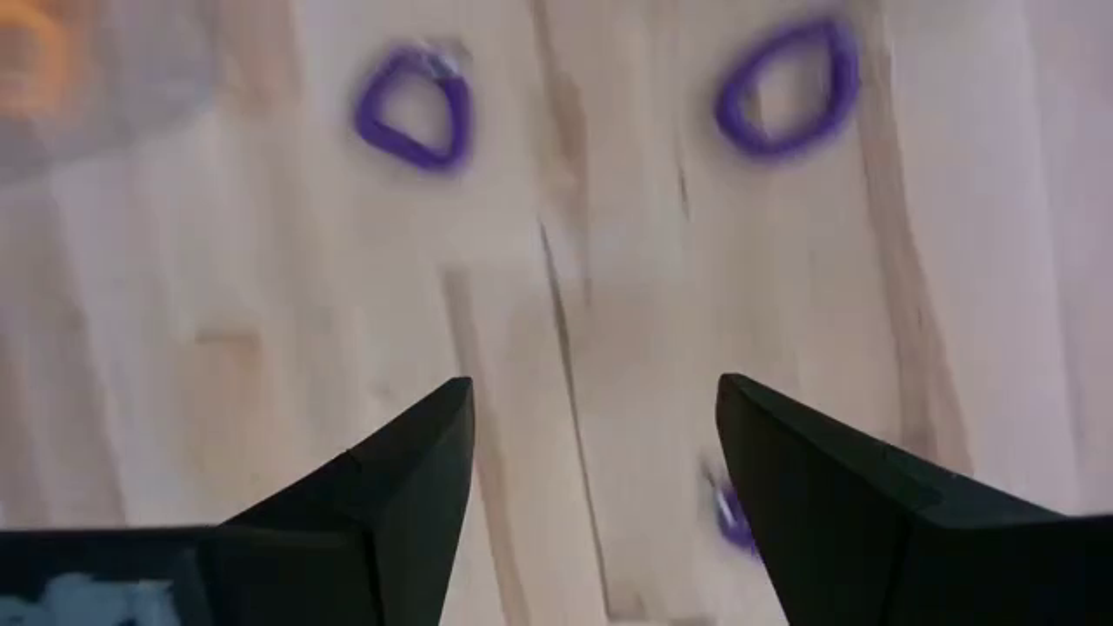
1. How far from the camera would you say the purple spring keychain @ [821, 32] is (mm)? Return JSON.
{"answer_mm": 197}
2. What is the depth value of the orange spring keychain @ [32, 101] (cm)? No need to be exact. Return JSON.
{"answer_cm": 26}
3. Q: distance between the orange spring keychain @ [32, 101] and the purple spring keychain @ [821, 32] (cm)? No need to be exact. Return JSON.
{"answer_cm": 34}
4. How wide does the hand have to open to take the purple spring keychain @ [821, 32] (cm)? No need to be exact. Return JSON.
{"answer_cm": 5}
